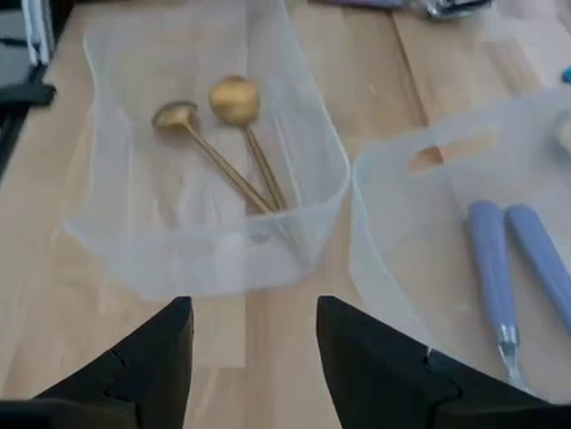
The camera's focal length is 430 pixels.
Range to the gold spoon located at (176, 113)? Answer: 33.9 centimetres.
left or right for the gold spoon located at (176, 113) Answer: Left.
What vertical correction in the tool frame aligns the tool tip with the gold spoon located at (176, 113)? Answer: Up: 3.0 centimetres.
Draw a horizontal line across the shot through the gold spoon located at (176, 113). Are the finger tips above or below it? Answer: Below.
